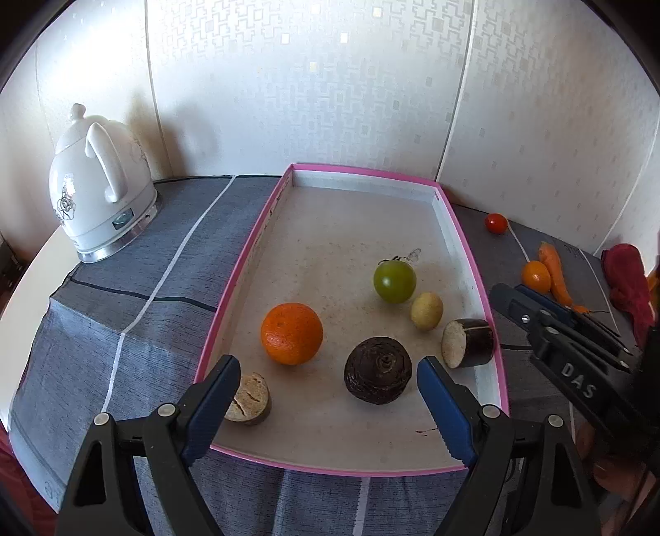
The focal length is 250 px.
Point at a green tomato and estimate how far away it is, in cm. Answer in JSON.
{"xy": [395, 280], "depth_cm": 17.8}
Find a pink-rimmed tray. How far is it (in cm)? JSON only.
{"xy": [321, 233], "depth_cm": 24.4}
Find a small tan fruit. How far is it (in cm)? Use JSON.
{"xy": [427, 308], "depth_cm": 16.9}
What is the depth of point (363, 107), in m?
0.228
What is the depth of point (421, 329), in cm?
17.5
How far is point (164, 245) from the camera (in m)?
0.231
